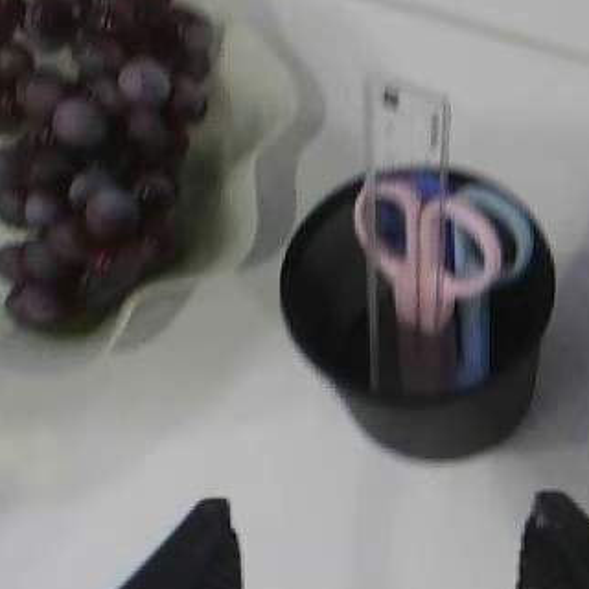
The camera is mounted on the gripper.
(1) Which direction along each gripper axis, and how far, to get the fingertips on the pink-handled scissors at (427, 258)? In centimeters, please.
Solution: right: 2.0 cm, then down: 2.3 cm, then forward: 16.9 cm
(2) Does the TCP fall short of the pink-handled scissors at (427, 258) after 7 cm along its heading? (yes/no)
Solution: yes
